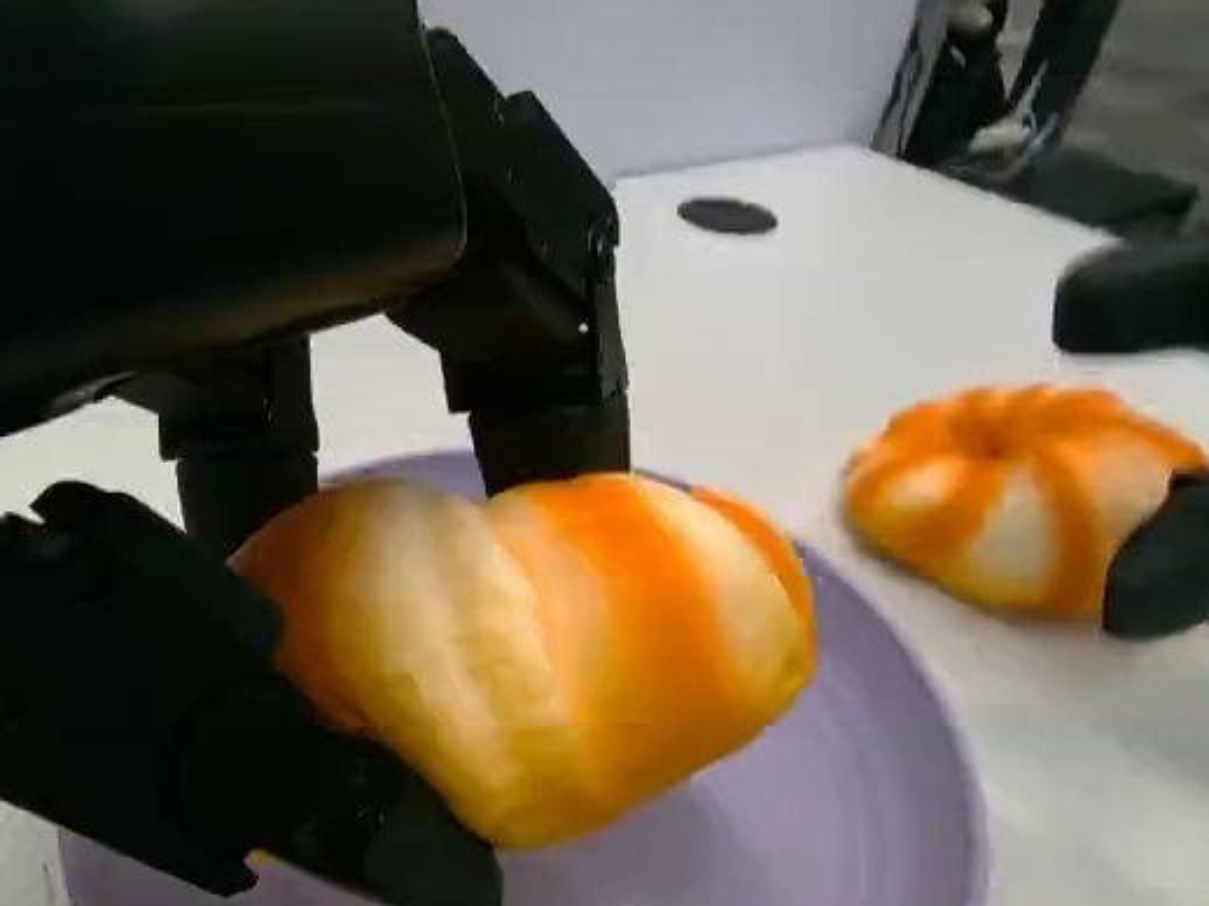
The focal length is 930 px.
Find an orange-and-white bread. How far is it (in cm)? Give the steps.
Position in the image: (1004, 491)
Opposite edges: (952, 590), (1071, 389)
Apparent size = √((1071 − 952)² + (590 − 389)²) = 234 px
Physical size ≈ 7.1 cm
Distance from the camera = focal length × physical size ÷ apparent size = 930 × 7.1 ÷ 234 = 28.2 cm
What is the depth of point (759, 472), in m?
0.334
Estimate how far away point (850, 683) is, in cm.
23.9
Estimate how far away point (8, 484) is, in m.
0.313
